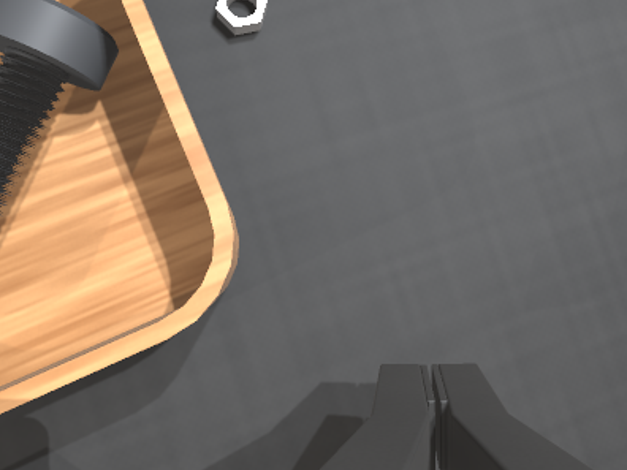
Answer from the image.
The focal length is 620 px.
Along the tool axis, the point at (374, 144) sits beyond the tool tip by 0.047m.
The camera depth at the point at (160, 246) is 0.167m.
To bring the tool in line with the point at (315, 59), nudge it left.
With the gripper as reference, the point at (374, 144) sits to the left.
The lateral offset of the point at (160, 246) from the gripper fingertips is 0.070m left.
Measured along the approach axis, the fingertips are short of the point at (315, 59) by 0.048m.
